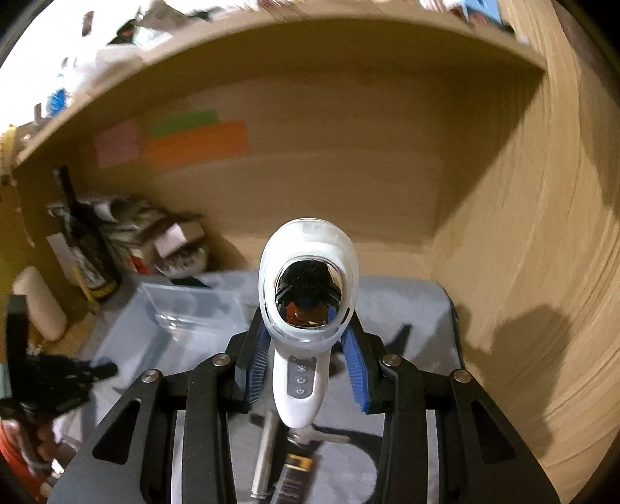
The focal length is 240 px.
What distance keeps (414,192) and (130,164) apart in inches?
22.16

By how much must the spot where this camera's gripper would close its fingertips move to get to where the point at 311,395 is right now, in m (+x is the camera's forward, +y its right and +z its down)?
(-0.023, 0.003, 0.033)

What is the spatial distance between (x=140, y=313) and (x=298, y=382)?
0.951 feet

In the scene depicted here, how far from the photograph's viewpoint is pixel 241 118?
337mm

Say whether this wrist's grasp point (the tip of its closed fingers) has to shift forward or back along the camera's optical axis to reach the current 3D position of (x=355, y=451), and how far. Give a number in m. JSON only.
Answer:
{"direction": "forward", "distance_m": 0.038}

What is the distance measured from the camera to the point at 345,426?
194 millimetres

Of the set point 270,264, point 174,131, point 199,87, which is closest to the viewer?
point 270,264

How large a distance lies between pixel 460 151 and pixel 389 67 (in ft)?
0.483

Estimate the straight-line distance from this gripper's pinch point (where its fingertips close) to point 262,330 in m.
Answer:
0.034

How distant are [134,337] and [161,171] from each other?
313 millimetres

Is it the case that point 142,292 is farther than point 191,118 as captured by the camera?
No

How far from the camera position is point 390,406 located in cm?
6.1

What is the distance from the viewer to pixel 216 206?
0.421m

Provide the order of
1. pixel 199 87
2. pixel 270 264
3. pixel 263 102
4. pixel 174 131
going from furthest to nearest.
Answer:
pixel 174 131, pixel 263 102, pixel 199 87, pixel 270 264

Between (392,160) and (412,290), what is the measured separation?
20.9 centimetres

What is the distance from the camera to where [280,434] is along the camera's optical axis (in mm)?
191

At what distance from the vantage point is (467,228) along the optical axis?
0.850 feet

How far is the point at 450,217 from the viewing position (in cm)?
30.8

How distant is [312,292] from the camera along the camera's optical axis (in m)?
0.094

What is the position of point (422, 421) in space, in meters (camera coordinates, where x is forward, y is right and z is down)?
(0.048, 0.033, 0.045)

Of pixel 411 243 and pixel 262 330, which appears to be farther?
pixel 411 243

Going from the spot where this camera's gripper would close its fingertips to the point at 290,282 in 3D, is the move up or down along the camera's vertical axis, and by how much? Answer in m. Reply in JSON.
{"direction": "up", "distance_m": 0.027}

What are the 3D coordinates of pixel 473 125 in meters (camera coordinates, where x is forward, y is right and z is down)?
(0.203, 0.207, -0.161)

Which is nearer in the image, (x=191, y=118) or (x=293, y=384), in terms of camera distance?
(x=293, y=384)

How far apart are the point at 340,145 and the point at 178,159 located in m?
0.293

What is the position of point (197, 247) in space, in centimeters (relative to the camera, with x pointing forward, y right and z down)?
(42.9, -20.6, -1.7)

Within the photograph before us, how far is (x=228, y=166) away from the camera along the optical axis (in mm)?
381
